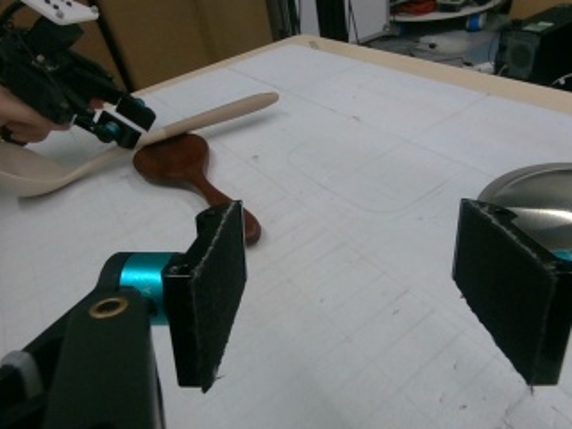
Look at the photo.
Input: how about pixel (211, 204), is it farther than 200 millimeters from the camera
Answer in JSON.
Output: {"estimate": true}
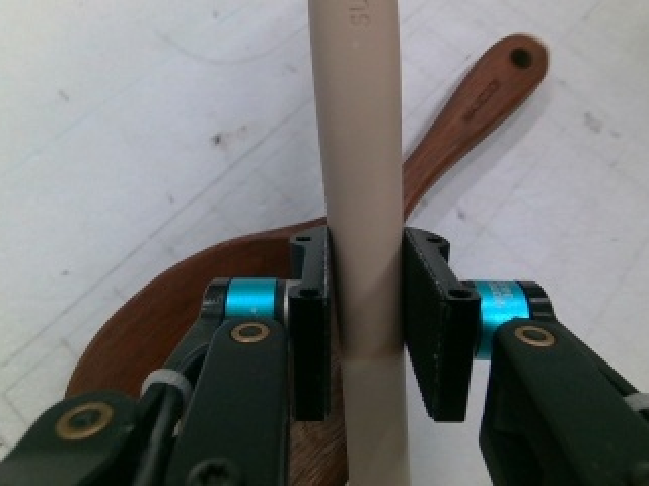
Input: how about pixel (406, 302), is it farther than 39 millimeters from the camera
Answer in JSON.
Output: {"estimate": true}
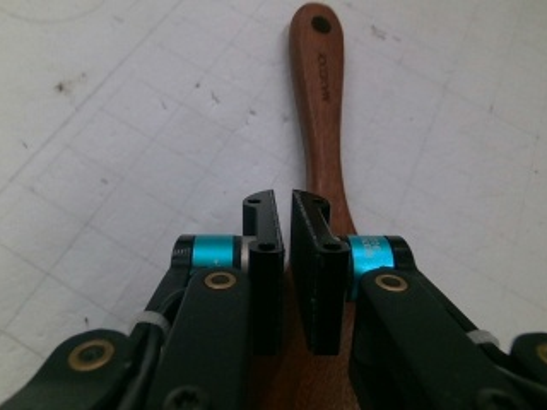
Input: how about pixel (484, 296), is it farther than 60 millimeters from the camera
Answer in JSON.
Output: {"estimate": true}
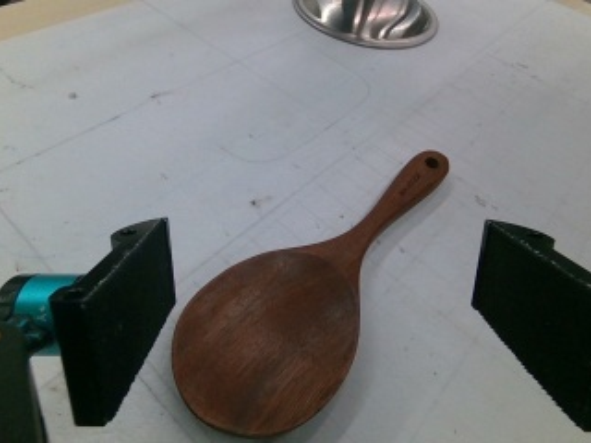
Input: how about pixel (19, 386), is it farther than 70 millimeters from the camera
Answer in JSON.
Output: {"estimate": false}
